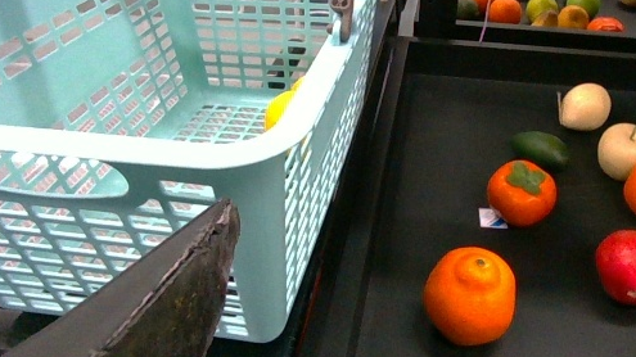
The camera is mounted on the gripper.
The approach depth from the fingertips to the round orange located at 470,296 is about 0.25m.
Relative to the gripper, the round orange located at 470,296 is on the right.
